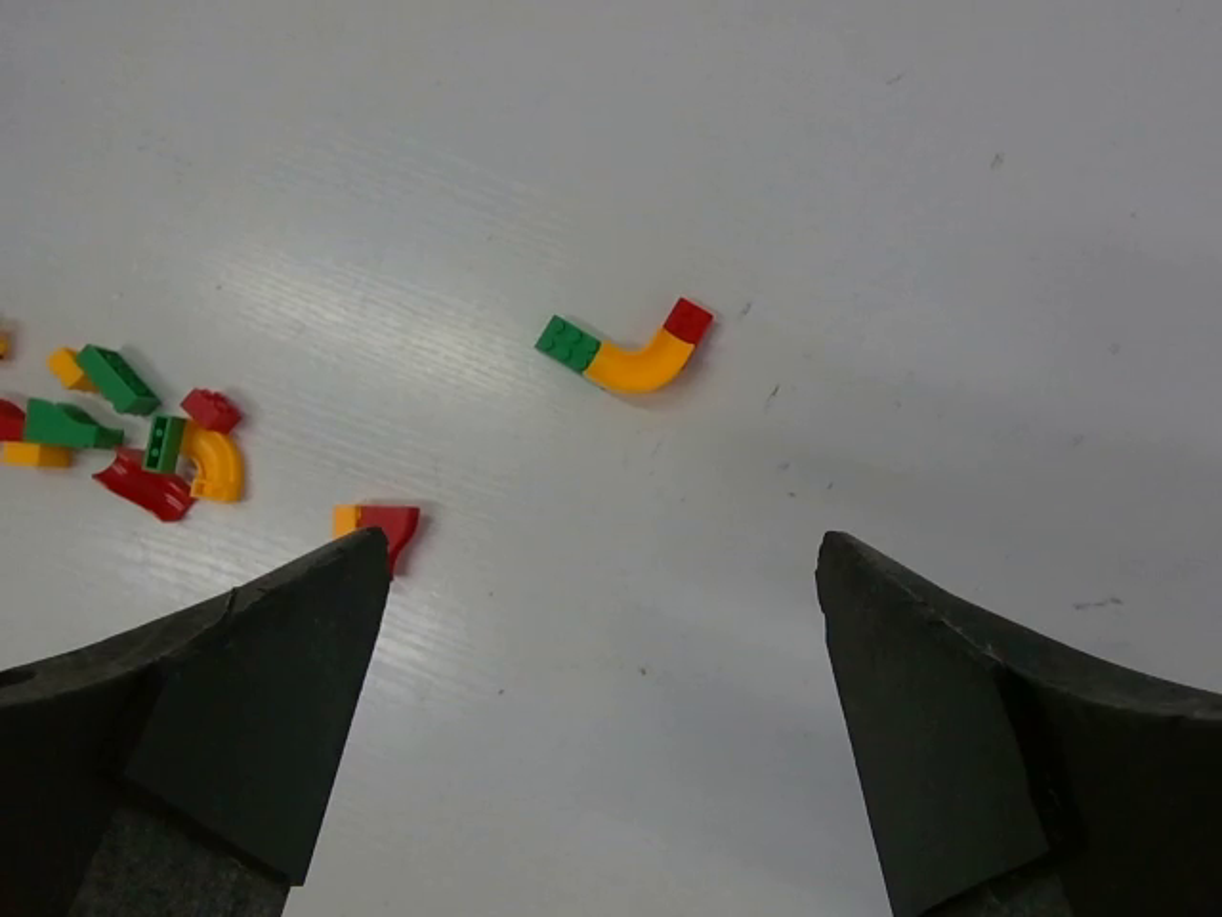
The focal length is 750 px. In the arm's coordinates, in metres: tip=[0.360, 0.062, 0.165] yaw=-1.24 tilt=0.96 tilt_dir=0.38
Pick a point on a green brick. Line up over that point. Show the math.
Green brick: at (107, 371)
Spot straight below the gripper: (645, 530)
Gap right in the image ≈ -0.224 m
Gap up in the image ≈ 0.066 m
Image right, in the arm's axes = (cos(yaw), sin(yaw)) = (cos(-1.24), sin(-1.24)) = (0.325, -0.946)
Image up, in the arm's axes = (-sin(yaw), cos(yaw)) = (0.946, 0.325)
Move = gap right * image right + gap up * image up = -0.224 * (0.325, -0.946) + 0.066 * (0.946, 0.325) = (-0.010, 0.233) m
New position = tip + move = (0.360, 0.062) + (-0.010, 0.233) = (0.350, 0.295) m
Distance to move = sqrt((-0.010)^2 + 0.233^2) = 0.233 m
Lined up before moving (within 0.02 m)? 0.233 >= 0.02, so no
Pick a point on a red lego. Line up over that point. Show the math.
Red lego: at (210, 409)
Spot straight below the gripper: (645, 530)
Gap right in the image ≈ -0.178 m
Gap up in the image ≈ 0.049 m
Image right, in the arm's axes = (cos(yaw), sin(yaw)) = (cos(-1.24), sin(-1.24)) = (0.325, -0.946)
Image up, in the arm's axes = (-sin(yaw), cos(yaw)) = (0.946, 0.325)
Move = gap right * image right + gap up * image up = -0.178 * (0.325, -0.946) + 0.049 * (0.946, 0.325) = (-0.011, 0.184) m
New position = tip + move = (0.360, 0.062) + (-0.011, 0.184) = (0.349, 0.246) m
Distance to move = sqrt((-0.011)^2 + 0.184^2) = 0.184 m
Lined up before moving (within 0.02 m)? 0.184 >= 0.02, so no
